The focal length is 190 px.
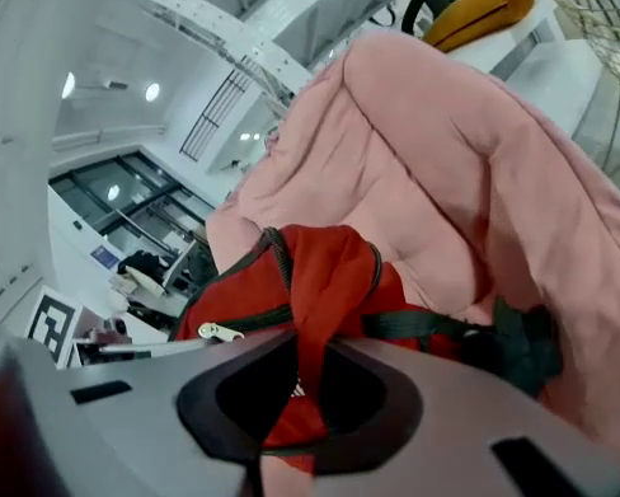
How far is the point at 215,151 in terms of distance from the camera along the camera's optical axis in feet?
16.26

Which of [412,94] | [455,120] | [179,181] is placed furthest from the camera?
[179,181]

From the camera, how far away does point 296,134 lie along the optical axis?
311 mm

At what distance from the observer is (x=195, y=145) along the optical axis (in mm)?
4749

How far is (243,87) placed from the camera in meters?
4.15

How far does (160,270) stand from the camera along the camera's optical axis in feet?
8.46

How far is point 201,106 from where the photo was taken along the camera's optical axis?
13.864 feet

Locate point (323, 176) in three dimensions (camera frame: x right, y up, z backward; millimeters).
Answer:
(25, 134, -339)

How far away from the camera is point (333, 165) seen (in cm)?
32.8

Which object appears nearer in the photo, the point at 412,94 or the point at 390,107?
the point at 412,94

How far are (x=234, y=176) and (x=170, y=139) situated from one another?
2.42 meters

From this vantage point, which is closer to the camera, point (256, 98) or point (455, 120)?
point (455, 120)

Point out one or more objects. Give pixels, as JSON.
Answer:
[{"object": "buckle", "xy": [491, 338]}]

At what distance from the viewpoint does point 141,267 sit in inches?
92.07

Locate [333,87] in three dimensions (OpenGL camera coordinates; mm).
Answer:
(44, 287, -277)

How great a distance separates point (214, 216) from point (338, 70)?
0.47m

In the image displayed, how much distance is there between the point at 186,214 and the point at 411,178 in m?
5.60

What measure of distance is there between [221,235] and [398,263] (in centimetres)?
42.6
